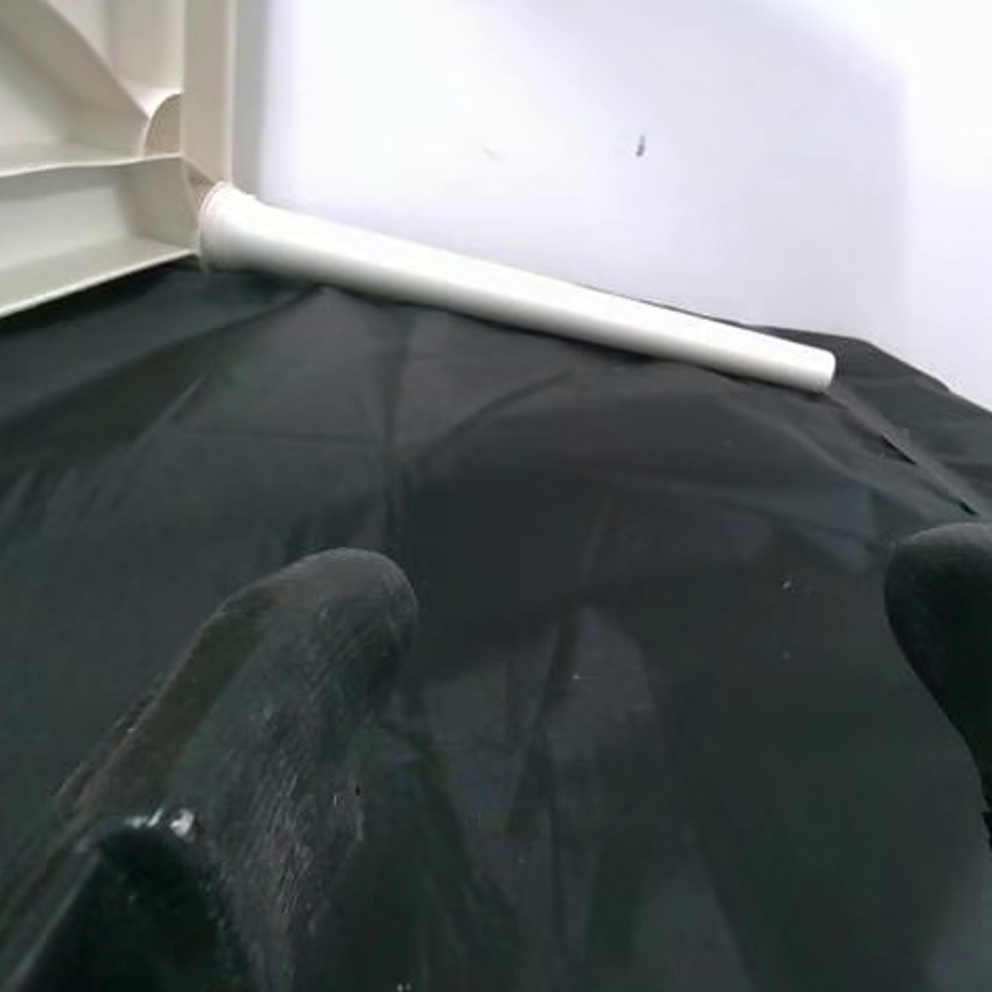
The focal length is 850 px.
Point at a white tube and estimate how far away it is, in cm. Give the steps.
Position in the image: (243, 232)
Opposite edges: (198, 218), (822, 392)
Size in the image = √((822 - 198)² + (392 - 218)²) = 648 px
True size ≈ 36.6 cm
Depth = focal length × true size / size in the image = 850 × 36.6 / 648 = 48.0 cm
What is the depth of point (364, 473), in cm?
28.5
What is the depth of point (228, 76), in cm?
44.8
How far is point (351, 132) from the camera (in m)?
0.517
